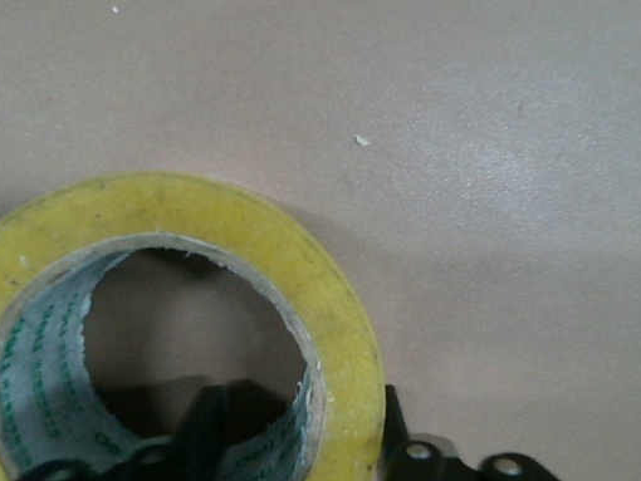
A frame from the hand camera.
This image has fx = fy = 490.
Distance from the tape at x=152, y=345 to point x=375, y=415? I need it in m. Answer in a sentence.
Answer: The direct distance between point x=375, y=415 and the tape at x=152, y=345 works out to 0.078m.
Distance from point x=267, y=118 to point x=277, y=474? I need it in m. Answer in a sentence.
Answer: The direct distance between point x=277, y=474 and point x=267, y=118 works out to 0.106m.
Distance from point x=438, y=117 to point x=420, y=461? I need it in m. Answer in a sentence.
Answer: The direct distance between point x=420, y=461 and point x=438, y=117 works out to 0.103m.
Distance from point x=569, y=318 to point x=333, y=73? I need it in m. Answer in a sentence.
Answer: The direct distance between point x=333, y=73 and point x=569, y=318 works out to 0.114m.
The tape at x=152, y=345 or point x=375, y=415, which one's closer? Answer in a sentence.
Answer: In the depth comparison of point x=375, y=415 and the tape at x=152, y=345, the closer one is point x=375, y=415.
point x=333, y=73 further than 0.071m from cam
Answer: yes
